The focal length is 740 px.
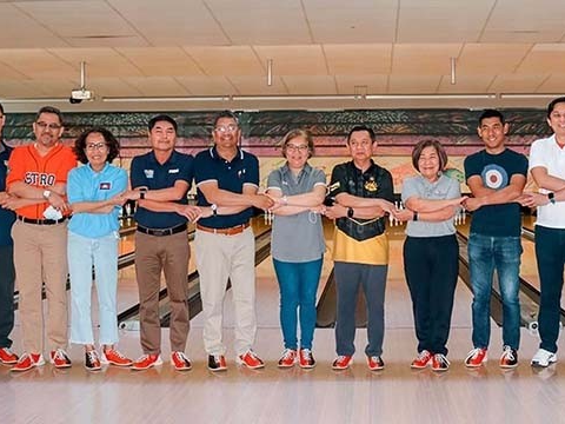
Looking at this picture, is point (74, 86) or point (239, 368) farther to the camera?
point (74, 86)

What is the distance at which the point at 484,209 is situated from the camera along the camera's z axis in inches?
146

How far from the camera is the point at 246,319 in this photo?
383cm

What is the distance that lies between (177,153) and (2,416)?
152 cm

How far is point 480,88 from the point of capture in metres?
11.6

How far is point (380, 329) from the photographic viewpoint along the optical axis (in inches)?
146

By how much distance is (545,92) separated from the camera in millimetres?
11977

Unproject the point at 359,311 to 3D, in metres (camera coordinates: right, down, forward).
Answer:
(0.59, 0.76, 5.60)

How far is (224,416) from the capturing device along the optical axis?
9.99ft

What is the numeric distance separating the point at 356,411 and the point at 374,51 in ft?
20.6

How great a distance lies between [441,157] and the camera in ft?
12.3

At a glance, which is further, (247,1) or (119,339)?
(247,1)

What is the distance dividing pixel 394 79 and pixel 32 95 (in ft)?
20.0

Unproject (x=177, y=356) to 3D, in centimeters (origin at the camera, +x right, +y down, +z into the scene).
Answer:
(-54, 74, 380)

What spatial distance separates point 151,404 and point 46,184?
1.34 m

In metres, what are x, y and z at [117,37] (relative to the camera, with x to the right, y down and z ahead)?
(-1.63, -1.72, 7.37)

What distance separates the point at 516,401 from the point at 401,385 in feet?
1.75

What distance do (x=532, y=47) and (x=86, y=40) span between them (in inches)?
193

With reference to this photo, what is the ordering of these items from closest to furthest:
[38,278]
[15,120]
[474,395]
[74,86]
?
[474,395] → [38,278] → [74,86] → [15,120]

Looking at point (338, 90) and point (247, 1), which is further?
point (338, 90)

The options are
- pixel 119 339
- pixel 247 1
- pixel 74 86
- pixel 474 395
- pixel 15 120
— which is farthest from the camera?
pixel 15 120

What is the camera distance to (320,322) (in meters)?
5.23

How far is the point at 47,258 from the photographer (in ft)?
12.7
